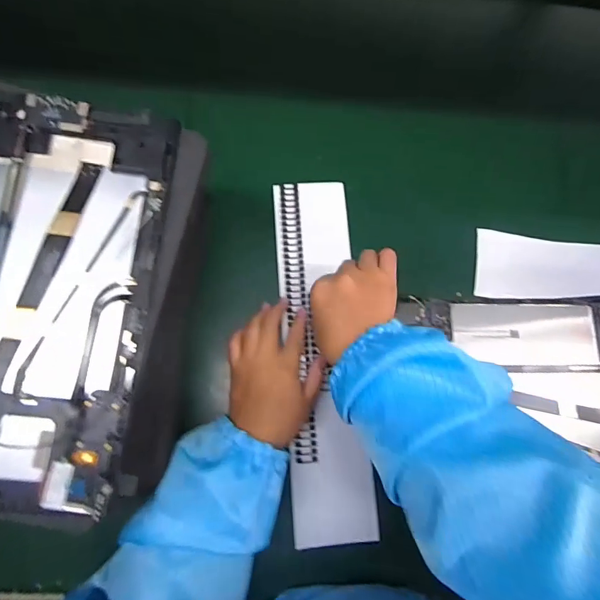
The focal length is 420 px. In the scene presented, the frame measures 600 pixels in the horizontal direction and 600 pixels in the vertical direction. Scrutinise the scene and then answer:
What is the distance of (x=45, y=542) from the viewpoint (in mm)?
365

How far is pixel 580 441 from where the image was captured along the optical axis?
35.9 centimetres

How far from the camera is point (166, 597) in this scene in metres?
0.295

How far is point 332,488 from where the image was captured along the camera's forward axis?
385 millimetres

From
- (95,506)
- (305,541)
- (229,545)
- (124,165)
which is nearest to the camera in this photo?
(95,506)

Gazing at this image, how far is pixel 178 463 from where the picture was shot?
322 millimetres

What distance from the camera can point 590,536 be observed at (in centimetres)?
23.2

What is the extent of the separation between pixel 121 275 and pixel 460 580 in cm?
26.0

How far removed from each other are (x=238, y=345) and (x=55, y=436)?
173 millimetres

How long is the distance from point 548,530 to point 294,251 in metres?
0.299

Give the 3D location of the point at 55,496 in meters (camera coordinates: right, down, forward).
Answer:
(-0.130, 0.104, 0.224)

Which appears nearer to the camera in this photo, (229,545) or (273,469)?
(229,545)

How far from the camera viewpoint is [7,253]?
247mm

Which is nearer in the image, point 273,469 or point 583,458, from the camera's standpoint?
point 583,458

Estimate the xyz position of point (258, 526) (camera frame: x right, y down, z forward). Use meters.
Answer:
(-0.031, 0.170, 0.316)

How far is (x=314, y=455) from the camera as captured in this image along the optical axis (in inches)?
15.27

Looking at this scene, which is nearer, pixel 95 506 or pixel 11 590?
pixel 95 506

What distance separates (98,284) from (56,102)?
0.122 m

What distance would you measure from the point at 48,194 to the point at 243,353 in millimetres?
193

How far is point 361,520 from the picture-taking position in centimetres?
38.0

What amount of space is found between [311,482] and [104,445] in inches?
8.30

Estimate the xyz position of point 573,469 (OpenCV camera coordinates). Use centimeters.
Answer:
(17.0, 10.5, 26.2)

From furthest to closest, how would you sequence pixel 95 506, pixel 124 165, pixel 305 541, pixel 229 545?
pixel 305 541 → pixel 229 545 → pixel 124 165 → pixel 95 506
